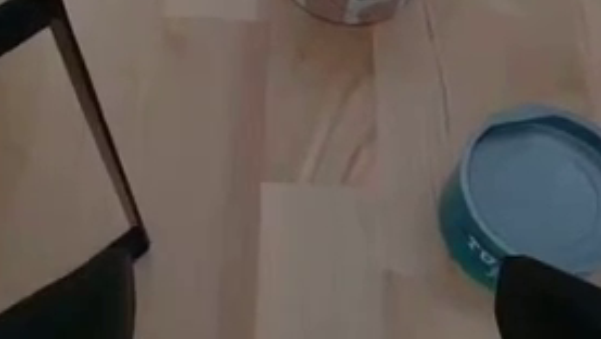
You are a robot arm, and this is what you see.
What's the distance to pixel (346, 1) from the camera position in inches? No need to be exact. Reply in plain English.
In camera coordinates, pixel (346, 1) has a depth of 12 in.
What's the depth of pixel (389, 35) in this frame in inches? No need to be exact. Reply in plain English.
The depth of pixel (389, 35) is 12 in.
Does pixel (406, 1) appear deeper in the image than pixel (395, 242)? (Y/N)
Y
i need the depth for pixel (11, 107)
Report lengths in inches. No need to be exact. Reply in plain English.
From the lens, pixel (11, 107) is about 11 in away.
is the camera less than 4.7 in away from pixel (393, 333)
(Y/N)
N
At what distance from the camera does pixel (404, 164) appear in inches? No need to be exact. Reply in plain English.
The distance between the lens and pixel (404, 164) is 11 in.
